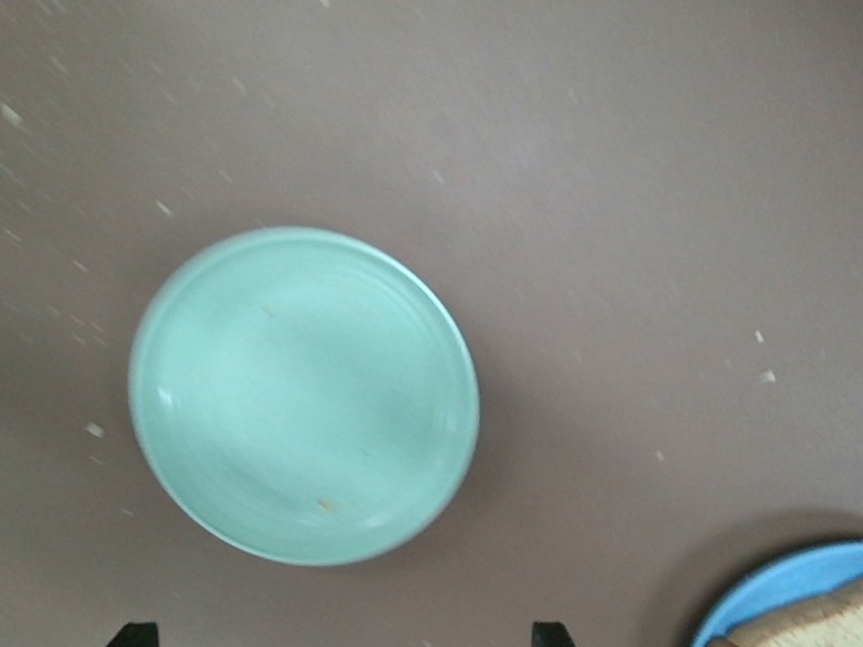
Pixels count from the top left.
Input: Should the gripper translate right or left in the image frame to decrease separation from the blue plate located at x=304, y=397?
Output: Left
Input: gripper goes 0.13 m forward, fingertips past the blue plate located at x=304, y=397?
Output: No
